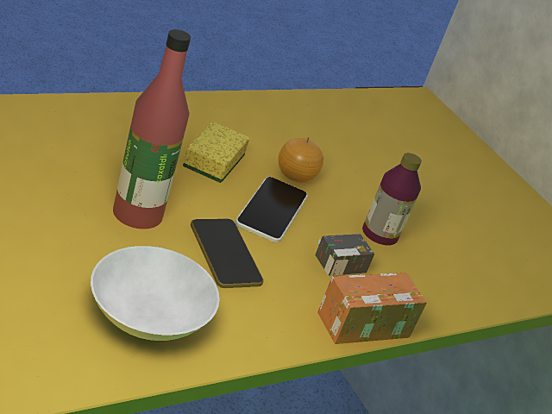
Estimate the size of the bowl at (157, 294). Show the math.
Actual span ≈ 16.5 cm
Edge pixels: (92, 273), (214, 313)
Apparent span = √((214 - 92)² + (313 - 273)²) = 128 px
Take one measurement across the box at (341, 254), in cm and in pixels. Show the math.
Actual span ≈ 8.6 cm
Edge pixels: (317, 256), (373, 253)
Apparent span = √((373 - 317)² + (256 - 253)²) = 56 px
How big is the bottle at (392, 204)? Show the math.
Actual span ≈ 15.7 cm
Edge pixels: (376, 241), (414, 154)
Apparent span = √((414 - 376)² + (241 - 154)²) = 95 px
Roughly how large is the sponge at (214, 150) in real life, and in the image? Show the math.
Actual span ≈ 8.2 cm
Edge pixels: (193, 141), (238, 161)
Apparent span = √((238 - 193)² + (161 - 141)²) = 49 px
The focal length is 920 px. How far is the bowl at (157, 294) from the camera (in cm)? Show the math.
Depth = focal length × actual span / apparent span = 920 × 16.5 / 128 = 118.6 cm
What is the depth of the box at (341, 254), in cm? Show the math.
Depth = focal length × actual span / apparent span = 920 × 8.6 / 56 = 141.3 cm
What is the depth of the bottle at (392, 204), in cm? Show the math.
Depth = focal length × actual span / apparent span = 920 × 15.7 / 95 = 152.0 cm
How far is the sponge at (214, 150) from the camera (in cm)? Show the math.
Depth = focal length × actual span / apparent span = 920 × 8.2 / 49 = 154.0 cm
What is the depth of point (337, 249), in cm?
138.1
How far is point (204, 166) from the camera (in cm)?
150.4
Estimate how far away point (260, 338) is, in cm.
124.0
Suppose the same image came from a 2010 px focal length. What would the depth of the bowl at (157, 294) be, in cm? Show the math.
Depth = focal length × actual span / apparent span = 2010 × 16.5 / 128 = 259.1 cm
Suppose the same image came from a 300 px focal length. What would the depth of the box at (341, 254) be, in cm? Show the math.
Depth = focal length × actual span / apparent span = 300 × 8.6 / 56 = 46.1 cm
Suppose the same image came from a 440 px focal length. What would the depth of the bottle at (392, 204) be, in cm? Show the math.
Depth = focal length × actual span / apparent span = 440 × 15.7 / 95 = 72.7 cm
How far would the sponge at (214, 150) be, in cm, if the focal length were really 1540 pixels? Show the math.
Depth = focal length × actual span / apparent span = 1540 × 8.2 / 49 = 257.7 cm
